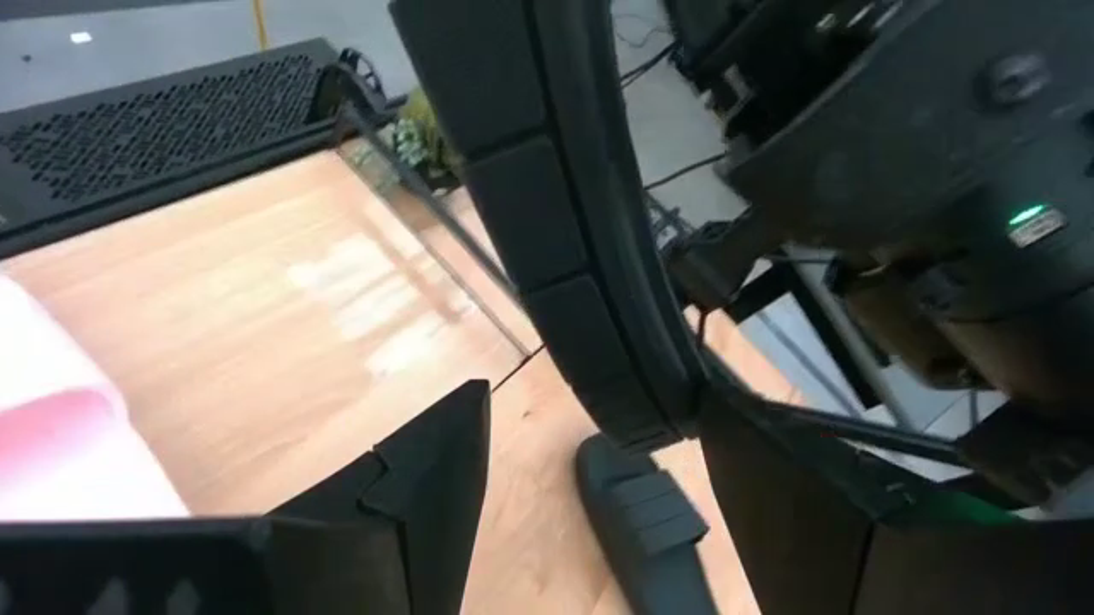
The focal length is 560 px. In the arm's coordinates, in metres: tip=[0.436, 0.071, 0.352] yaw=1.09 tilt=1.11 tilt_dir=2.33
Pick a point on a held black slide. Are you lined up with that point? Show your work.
Held black slide: at (547, 222)
Where the gripper would land if lowered vertically: (602, 408)
Error right in the image: about -0.028 m
Error up in the image: about 0.016 m
Image right, in the arm's axes = (cos(yaw), sin(yaw)) = (cos(1.09), sin(1.09)) = (0.462, 0.887)
Image up, in the arm's axes = (-sin(yaw), cos(yaw)) = (-0.887, 0.462)
Move = error right * image right + error up * image up = -0.028 * (0.462, 0.887) + 0.016 * (-0.887, 0.462) = (-0.027, -0.017) m
Target = tip + move = (0.436, 0.071) + (-0.027, -0.017) = (0.409, 0.054) m
Distance to move = sqrt((-0.027)^2 + (-0.017)^2) = 0.032 m
Lined up (within 0.02 m)? 0.032 >= 0.02, so no
